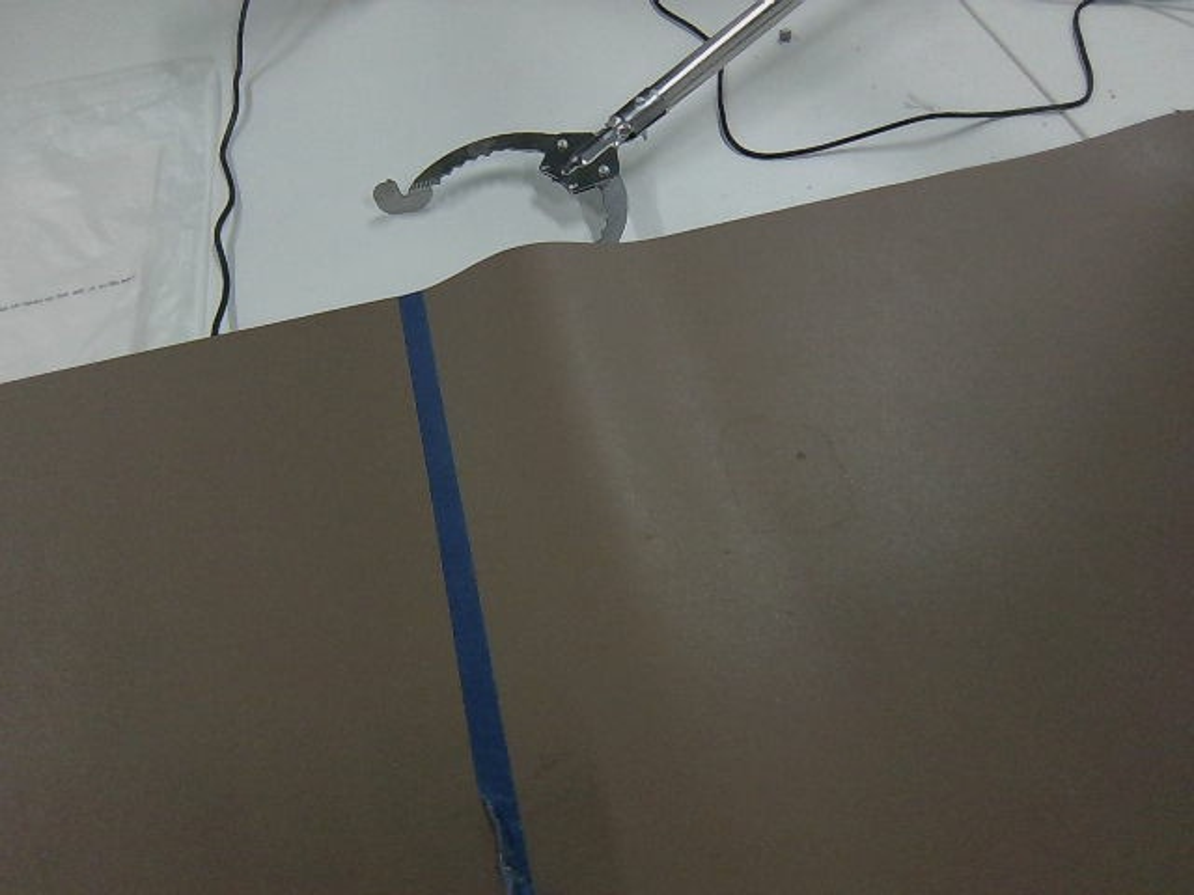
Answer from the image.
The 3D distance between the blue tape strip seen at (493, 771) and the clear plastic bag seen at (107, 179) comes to fifty-one centimetres.
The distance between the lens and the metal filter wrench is fifty-two centimetres.
